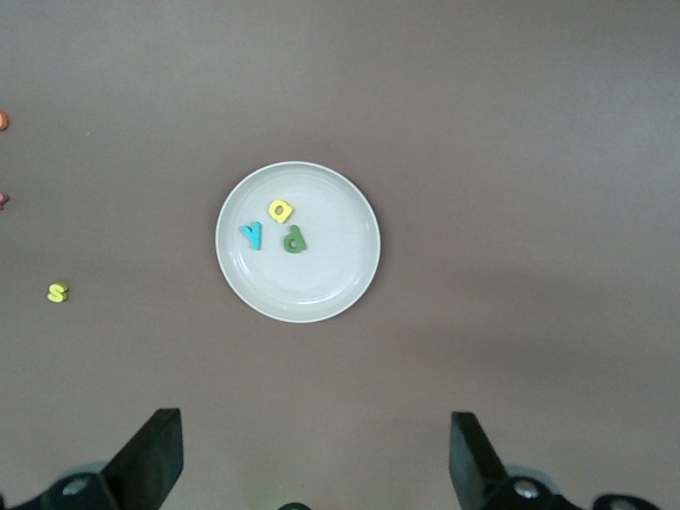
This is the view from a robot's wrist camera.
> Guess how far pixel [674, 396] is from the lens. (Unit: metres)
Roughly 0.590 metres.
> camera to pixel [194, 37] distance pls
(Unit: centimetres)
Around 52.6 centimetres.
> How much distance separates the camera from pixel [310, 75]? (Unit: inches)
Roughly 20.8 inches from the viewpoint.
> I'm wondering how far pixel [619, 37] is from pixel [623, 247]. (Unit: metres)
Best guess: 0.243 metres.
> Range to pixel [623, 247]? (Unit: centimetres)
Roughly 55.0 centimetres.
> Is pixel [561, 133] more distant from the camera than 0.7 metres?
Nope
